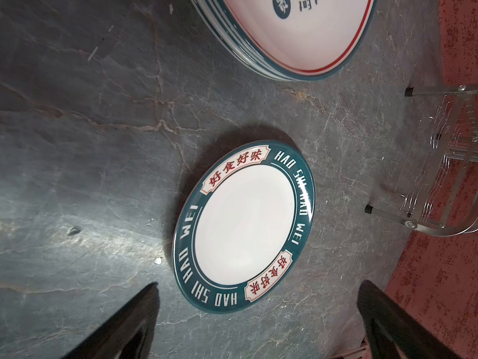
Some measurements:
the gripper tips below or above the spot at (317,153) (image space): Below.
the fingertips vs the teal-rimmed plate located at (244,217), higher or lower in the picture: Lower.
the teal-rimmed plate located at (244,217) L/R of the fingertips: Left.
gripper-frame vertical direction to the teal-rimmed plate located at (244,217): Down.
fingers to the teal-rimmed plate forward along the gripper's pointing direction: 0.113 m.
